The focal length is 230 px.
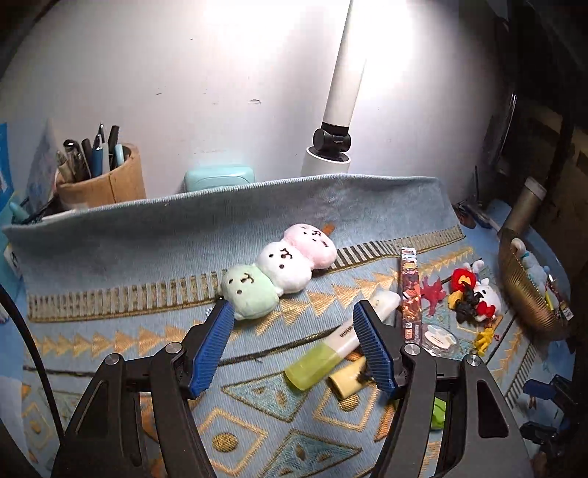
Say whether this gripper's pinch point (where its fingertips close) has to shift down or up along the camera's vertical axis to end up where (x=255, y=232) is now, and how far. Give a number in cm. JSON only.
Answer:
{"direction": "up", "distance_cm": 4.7}

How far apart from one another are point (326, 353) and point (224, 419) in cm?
9.2

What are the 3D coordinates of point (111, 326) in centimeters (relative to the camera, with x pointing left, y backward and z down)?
(16.6, -14.9, 7.5)

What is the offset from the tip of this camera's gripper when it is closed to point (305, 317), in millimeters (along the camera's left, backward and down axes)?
(-12, -53, 27)

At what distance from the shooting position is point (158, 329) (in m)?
0.16

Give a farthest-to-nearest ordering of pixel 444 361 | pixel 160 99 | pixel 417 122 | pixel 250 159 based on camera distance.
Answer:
1. pixel 417 122
2. pixel 250 159
3. pixel 160 99
4. pixel 444 361

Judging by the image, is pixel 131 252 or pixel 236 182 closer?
pixel 131 252

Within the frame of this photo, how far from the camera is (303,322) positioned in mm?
182

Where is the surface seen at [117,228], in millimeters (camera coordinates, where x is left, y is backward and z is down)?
(140, -142, -13)

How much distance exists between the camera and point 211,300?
19.4cm

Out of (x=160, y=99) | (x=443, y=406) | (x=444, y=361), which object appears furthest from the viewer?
(x=160, y=99)

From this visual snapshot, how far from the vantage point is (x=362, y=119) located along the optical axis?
0.26 m

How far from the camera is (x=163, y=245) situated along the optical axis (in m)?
0.18

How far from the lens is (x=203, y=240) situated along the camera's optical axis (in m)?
0.20

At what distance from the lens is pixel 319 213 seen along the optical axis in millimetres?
223

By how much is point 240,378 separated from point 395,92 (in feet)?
1.25

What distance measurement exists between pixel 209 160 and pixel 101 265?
0.16 m

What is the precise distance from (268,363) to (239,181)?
7.16 inches

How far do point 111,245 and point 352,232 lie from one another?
0.851 ft

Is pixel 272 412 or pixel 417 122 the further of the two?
pixel 417 122

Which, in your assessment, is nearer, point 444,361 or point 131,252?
point 444,361

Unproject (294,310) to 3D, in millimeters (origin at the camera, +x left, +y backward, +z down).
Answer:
(-3, -187, 56)

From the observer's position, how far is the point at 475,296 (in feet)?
0.67

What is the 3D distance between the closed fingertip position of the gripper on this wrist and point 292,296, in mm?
64

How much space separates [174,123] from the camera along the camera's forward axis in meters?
0.19

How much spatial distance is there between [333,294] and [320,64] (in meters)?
0.25

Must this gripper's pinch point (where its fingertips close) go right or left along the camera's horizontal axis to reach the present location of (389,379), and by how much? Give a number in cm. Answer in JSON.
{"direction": "right", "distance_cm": 3.3}
